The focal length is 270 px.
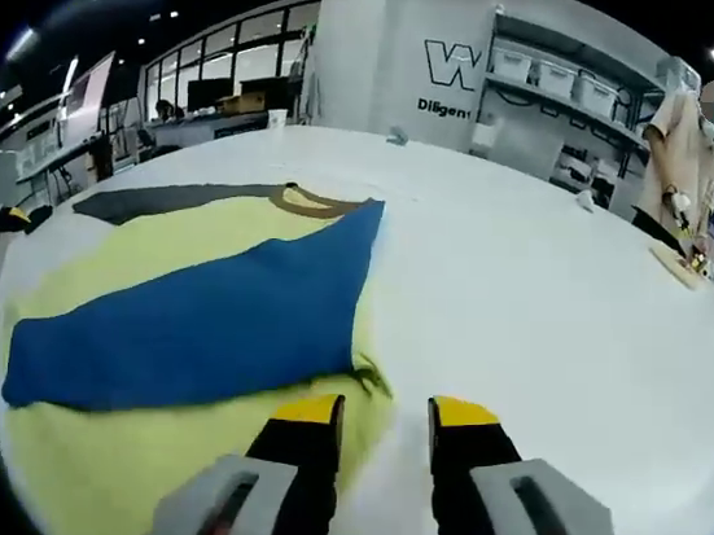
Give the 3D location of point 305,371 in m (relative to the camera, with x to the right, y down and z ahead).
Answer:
(-0.028, 0.055, 0.137)

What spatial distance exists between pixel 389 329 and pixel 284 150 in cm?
56.3

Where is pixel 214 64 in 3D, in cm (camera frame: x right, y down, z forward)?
(-247.6, -342.1, 318.8)

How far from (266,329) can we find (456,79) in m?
2.683

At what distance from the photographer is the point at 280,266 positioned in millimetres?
197

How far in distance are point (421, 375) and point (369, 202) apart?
8.22 inches

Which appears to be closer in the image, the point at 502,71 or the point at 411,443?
the point at 411,443

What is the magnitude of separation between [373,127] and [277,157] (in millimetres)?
2229

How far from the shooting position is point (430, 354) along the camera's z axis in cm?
16.1

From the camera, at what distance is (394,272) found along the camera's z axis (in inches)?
9.01

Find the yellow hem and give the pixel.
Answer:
(141,492)

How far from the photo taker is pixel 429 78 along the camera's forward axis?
2044 mm

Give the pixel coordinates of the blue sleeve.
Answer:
[206,316]

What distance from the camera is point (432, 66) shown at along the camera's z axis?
196.9 cm

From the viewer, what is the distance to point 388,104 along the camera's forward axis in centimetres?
233.6

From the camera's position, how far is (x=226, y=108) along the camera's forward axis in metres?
1.882

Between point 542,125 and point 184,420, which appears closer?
point 184,420

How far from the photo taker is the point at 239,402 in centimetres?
11.9

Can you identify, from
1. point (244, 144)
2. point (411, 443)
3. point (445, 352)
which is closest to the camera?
point (411, 443)
